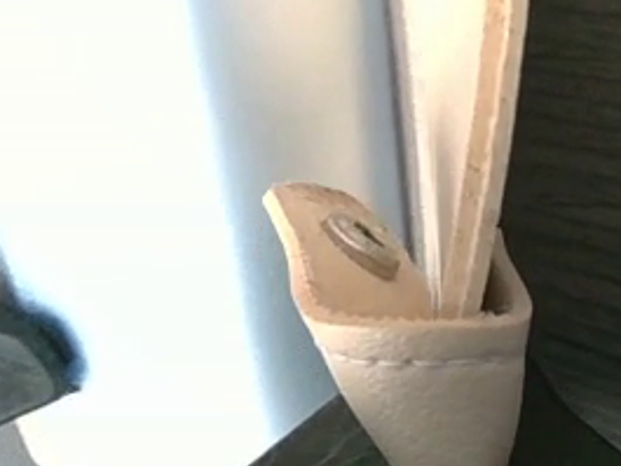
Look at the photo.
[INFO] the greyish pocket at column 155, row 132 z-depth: 15 centimeters
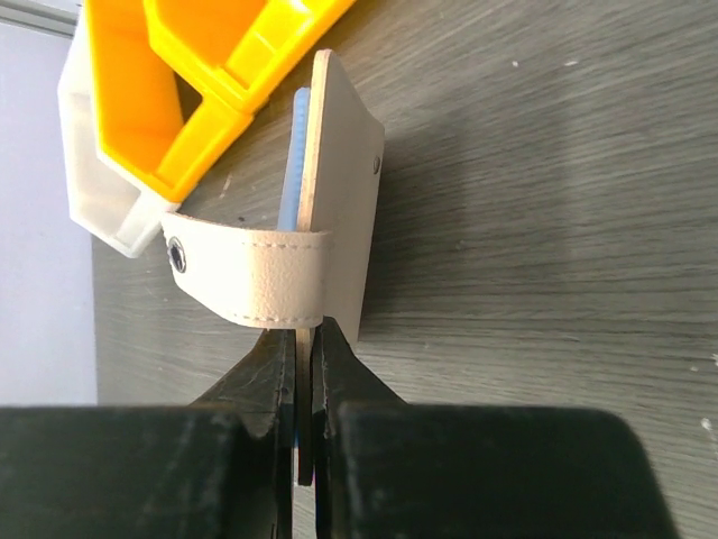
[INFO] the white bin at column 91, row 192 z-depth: 43 centimeters
